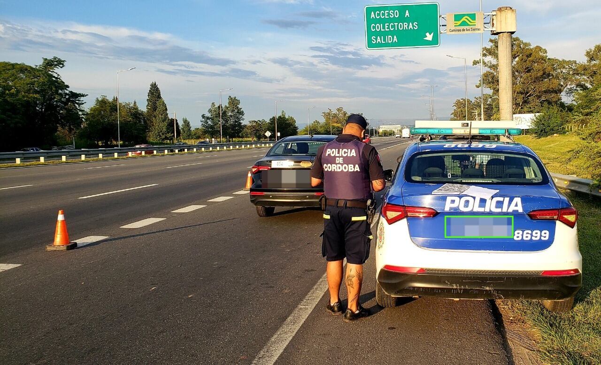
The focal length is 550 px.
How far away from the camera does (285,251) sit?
7316mm

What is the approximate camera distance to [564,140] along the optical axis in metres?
32.9

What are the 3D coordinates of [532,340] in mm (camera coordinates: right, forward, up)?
(1731, 4070, -1178)

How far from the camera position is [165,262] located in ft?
22.2

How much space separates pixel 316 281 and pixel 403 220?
182cm

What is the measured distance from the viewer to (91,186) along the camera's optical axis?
16.2m

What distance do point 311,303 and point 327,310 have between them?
0.24 metres

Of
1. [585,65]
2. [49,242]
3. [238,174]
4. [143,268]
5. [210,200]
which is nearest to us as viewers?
[143,268]

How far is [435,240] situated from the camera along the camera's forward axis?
13.7 ft

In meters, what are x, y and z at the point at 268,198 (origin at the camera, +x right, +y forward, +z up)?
(-0.55, 9.53, -0.28)

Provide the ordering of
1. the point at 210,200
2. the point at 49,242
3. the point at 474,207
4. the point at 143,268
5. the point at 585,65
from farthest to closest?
1. the point at 585,65
2. the point at 210,200
3. the point at 49,242
4. the point at 143,268
5. the point at 474,207

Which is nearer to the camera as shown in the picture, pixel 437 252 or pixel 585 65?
pixel 437 252

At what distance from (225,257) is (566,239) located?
4129 mm

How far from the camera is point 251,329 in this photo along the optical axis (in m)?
4.39

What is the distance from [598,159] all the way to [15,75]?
62216mm

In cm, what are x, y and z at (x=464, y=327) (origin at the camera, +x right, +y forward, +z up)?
(133, 443, -117)

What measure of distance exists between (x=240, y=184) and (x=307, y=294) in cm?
1164

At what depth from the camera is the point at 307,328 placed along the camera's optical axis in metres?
4.43

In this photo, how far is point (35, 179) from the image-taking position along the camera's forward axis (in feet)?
61.9

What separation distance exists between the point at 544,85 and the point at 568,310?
223 feet

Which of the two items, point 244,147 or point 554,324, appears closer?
point 554,324

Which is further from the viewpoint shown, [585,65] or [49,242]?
[585,65]

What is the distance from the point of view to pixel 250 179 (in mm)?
10516
